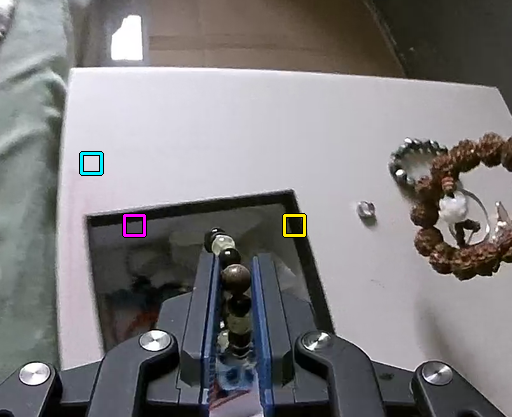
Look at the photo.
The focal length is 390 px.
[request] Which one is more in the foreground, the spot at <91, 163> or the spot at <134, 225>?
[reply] the spot at <134, 225>
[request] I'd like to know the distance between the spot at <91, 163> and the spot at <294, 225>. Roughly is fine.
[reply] 134 millimetres
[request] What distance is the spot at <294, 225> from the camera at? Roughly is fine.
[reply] 194 millimetres
